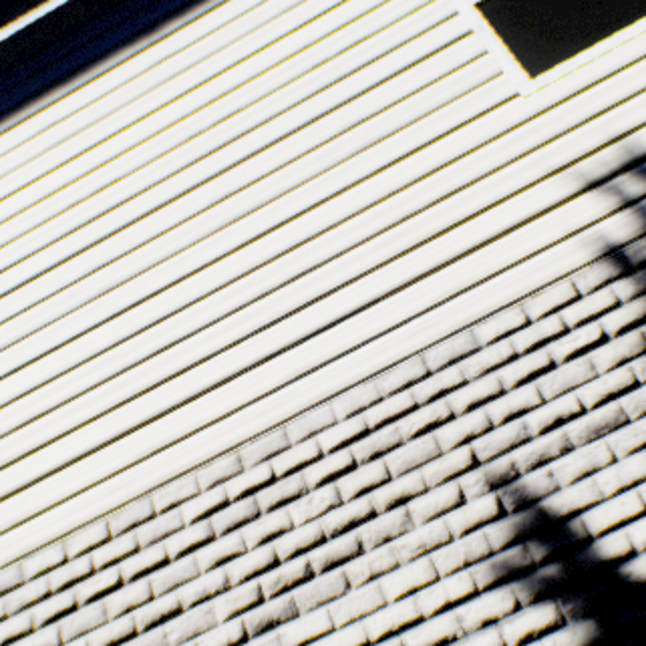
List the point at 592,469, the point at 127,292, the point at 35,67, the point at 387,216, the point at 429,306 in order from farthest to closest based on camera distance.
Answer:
the point at 35,67, the point at 127,292, the point at 387,216, the point at 429,306, the point at 592,469

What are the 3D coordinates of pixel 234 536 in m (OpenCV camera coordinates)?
(-0.42, 1.01, 3.05)

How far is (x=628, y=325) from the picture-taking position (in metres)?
2.87

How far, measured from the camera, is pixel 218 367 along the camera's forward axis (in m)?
3.35

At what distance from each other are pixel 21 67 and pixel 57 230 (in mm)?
1402

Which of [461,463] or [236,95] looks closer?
[461,463]

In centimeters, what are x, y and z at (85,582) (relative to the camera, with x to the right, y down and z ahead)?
(-117, 128, 317)

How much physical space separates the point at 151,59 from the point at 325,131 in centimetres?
138

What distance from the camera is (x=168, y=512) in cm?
317

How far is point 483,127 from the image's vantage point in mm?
3379

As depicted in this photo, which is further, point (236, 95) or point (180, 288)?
point (236, 95)

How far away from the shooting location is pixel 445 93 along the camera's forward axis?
138 inches

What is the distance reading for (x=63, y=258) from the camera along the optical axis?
12.6 feet

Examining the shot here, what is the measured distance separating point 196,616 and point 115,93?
3164 mm

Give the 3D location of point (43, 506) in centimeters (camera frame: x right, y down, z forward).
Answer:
(-146, 95, 337)

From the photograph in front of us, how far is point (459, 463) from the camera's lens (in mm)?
2877

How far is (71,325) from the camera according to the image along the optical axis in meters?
3.68

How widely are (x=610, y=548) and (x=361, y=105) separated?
256 cm

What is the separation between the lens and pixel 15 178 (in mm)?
4167

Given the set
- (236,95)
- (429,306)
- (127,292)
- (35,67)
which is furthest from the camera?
(35,67)

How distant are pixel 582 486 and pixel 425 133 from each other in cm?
194

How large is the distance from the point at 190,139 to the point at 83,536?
2301 mm

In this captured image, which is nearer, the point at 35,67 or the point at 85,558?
the point at 85,558
